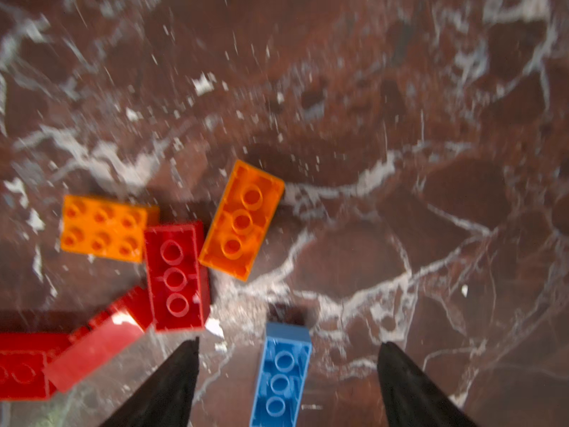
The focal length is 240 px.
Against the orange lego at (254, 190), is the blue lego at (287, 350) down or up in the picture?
down
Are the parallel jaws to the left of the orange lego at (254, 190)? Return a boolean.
false
